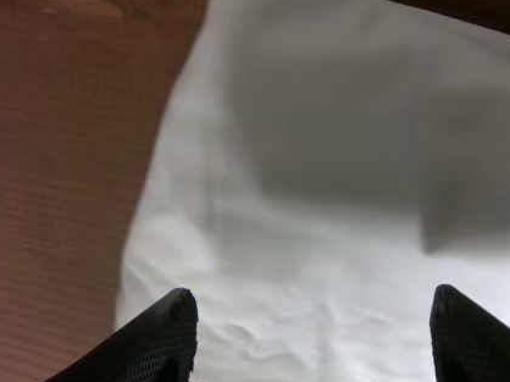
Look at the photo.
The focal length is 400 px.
Prompt: Give the up/down error between the gripper's forward axis and the white cloth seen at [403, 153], measured in the wrist camera view. (Unit: m)
Response: Approximately 0.013 m up.

Prompt: How far must the end effector move forward until its tips are level with the white cloth? (Unit: m)
Response: Around 0.061 m to go.

Prompt: right of the claw: the white cloth?
Response: Yes.

